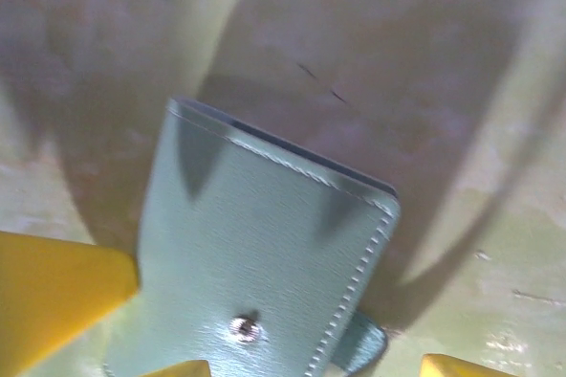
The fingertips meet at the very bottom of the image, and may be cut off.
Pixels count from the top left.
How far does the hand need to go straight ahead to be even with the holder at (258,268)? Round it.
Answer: 2 centimeters
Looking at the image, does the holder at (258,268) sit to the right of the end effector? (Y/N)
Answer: N
